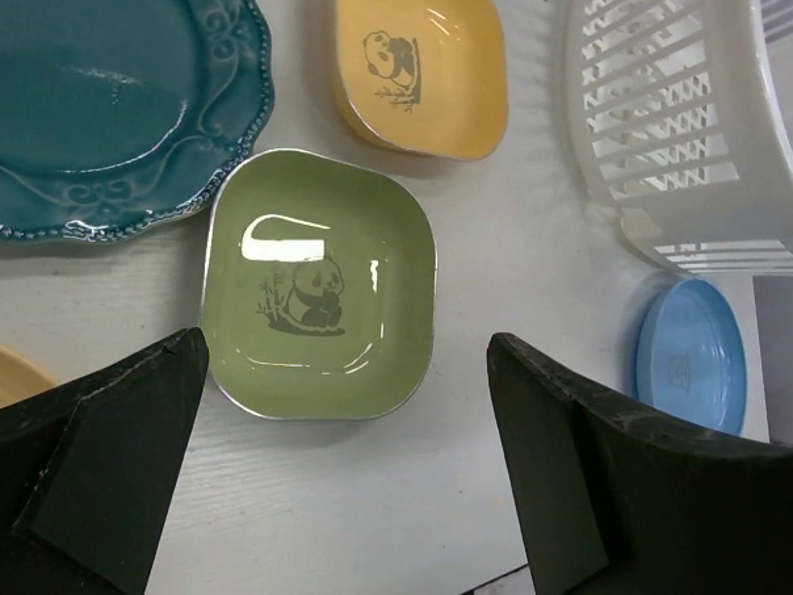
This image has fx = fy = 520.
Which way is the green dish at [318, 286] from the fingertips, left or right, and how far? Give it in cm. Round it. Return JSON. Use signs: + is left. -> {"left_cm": 2}
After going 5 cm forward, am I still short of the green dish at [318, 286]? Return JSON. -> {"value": true}
